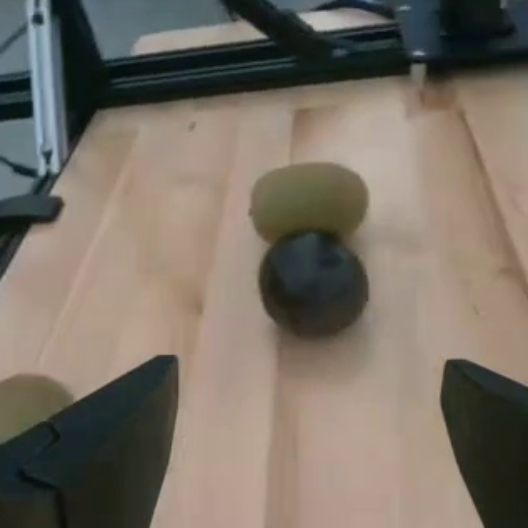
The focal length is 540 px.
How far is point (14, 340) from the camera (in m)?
0.328
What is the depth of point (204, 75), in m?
0.509
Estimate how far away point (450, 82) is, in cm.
46.7
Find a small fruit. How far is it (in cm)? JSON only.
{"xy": [312, 195], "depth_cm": 31.4}
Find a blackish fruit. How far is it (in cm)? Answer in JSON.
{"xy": [312, 273], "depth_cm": 26.7}
